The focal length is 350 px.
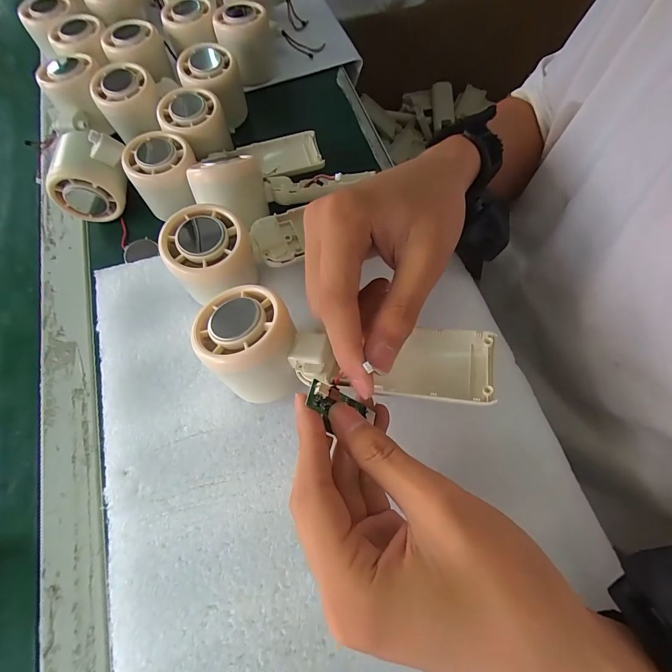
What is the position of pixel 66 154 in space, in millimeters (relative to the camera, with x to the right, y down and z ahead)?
(-220, -148, 287)

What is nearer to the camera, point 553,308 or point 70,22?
point 553,308

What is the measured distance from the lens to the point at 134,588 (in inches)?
7.60

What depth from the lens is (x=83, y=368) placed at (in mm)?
276

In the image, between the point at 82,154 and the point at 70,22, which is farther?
the point at 70,22

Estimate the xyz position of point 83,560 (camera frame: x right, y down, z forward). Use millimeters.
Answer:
(-164, 145, 228)

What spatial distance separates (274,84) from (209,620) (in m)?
0.486

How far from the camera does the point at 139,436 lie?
227 millimetres

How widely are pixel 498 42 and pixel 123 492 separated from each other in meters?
0.919

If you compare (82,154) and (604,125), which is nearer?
(604,125)

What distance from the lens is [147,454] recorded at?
222 millimetres

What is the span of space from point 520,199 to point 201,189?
0.850 ft

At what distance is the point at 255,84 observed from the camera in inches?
15.48

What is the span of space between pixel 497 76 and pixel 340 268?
0.854m

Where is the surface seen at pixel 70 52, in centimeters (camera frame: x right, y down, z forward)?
(-26.5, -28.3, 35.1)

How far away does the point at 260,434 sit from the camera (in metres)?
0.224

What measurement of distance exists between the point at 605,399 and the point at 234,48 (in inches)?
17.90

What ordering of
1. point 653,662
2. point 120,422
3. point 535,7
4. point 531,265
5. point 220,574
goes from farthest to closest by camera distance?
point 535,7
point 531,265
point 120,422
point 220,574
point 653,662

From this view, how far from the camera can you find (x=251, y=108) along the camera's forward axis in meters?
0.406

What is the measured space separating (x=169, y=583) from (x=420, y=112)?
2.734 feet

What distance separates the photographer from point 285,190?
283mm

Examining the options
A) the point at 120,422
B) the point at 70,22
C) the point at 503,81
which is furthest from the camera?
the point at 503,81

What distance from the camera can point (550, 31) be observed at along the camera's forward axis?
0.699 m
